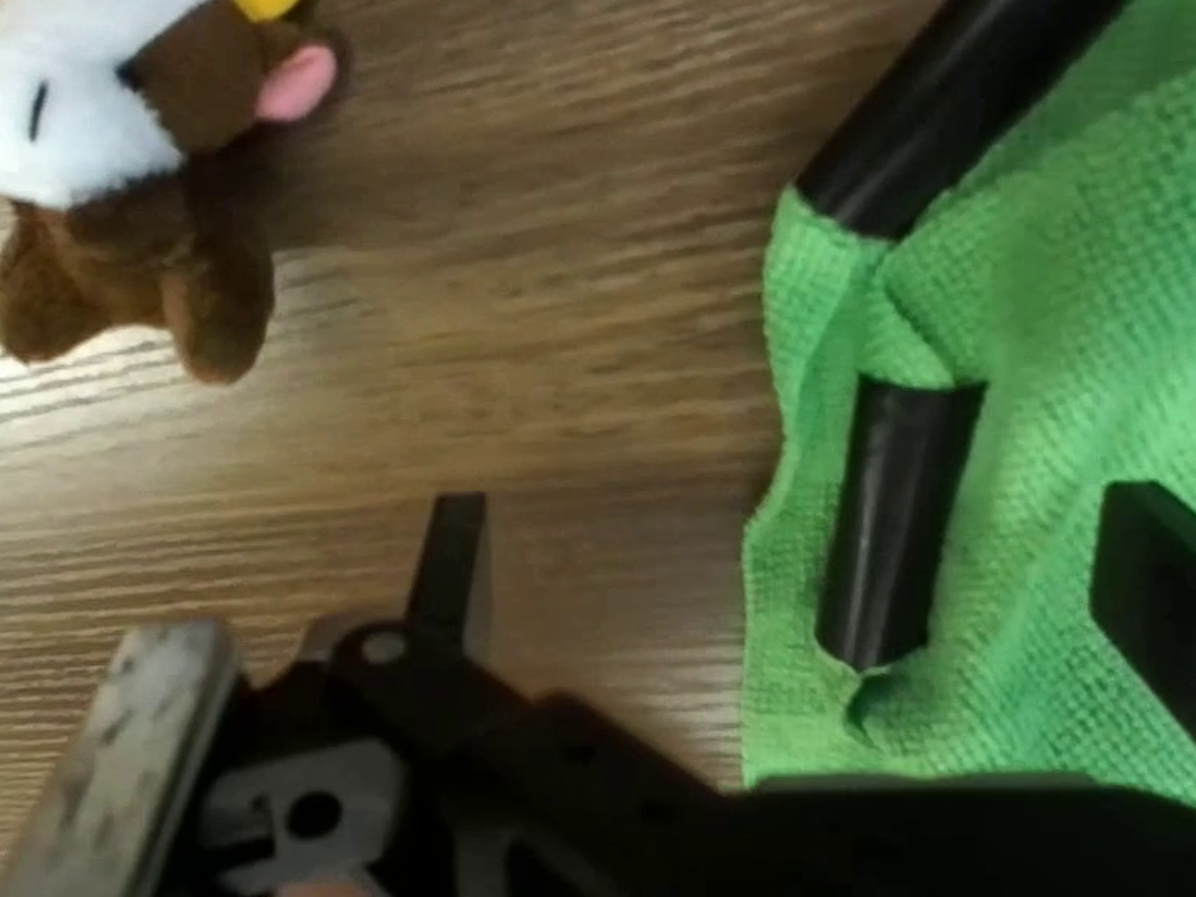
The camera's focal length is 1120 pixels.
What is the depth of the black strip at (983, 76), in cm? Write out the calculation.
Physical size ≈ 1.7 cm
Opposite edges: (926, 27), (1025, 112)
Size in pixels = sqrt((1025 - 926)^2 + (112 - 27)^2) = 130 px
Depth = focal length * physical size / size in pixels = 1120 * 1.7 / 130 = 14.6 cm
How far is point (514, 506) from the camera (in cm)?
20.5
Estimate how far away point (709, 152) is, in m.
0.169
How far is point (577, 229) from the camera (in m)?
0.179
